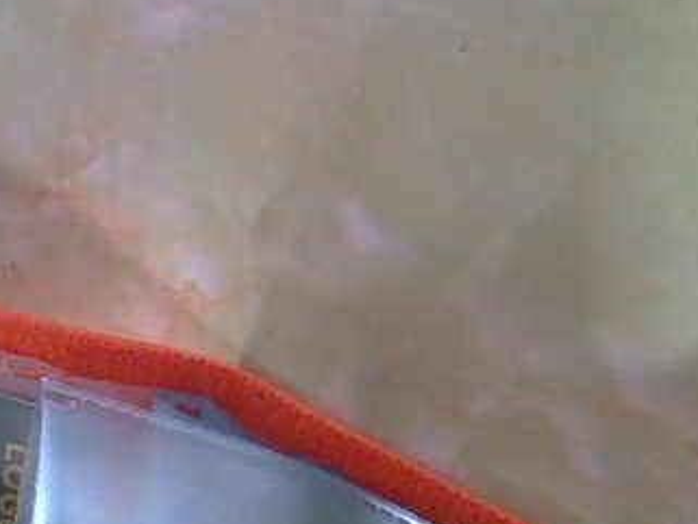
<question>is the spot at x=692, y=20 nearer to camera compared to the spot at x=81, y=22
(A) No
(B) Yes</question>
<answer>(B) Yes</answer>
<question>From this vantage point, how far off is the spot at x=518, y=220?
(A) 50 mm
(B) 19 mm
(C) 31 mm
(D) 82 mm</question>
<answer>(D) 82 mm</answer>
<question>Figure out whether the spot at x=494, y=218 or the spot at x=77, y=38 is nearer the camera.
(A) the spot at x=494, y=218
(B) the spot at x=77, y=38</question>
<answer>(A) the spot at x=494, y=218</answer>
